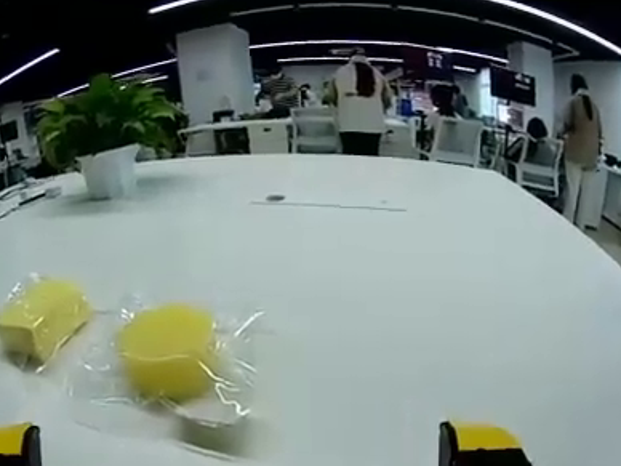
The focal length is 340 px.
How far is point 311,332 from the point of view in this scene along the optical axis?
11.32 inches

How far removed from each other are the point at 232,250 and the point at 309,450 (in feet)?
0.997

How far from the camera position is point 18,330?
20.5 centimetres

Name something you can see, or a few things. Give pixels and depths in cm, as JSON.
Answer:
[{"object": "round block", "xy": [167, 353], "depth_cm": 20.1}, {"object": "square block", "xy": [39, 319], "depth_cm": 21.7}, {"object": "potted plant", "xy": [109, 136], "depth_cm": 67.6}]

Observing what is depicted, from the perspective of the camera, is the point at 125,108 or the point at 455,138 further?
the point at 455,138

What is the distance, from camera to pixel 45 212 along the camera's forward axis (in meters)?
0.694

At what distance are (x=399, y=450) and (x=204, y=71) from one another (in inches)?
240.29

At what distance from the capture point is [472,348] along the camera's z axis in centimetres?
26.5

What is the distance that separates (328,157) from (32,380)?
100.5cm

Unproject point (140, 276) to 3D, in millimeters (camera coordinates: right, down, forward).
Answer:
(-209, 50, 376)

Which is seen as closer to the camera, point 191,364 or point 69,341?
point 191,364

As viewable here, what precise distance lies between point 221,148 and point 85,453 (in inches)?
161.99

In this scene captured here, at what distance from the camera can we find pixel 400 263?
409mm

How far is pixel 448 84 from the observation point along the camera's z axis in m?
2.815

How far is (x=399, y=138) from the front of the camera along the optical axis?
3.059m

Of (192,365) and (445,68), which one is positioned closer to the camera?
(192,365)

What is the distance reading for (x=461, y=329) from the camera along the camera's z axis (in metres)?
0.290

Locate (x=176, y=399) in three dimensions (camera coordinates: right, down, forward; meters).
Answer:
(-0.092, 0.118, 0.205)
